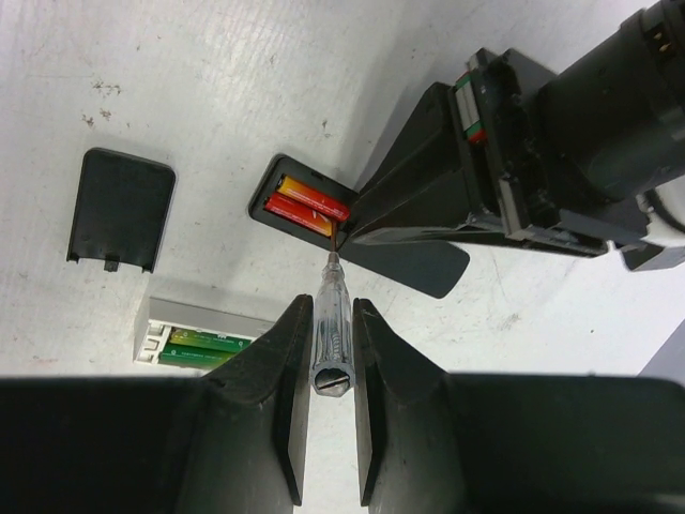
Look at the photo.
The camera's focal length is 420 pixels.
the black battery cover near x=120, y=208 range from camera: 7.7 in
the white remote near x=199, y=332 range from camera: 8.8 in
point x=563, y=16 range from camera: 9.5 in
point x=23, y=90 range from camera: 6.6 in
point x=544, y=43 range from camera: 9.6 in
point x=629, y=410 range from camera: 1.3 in
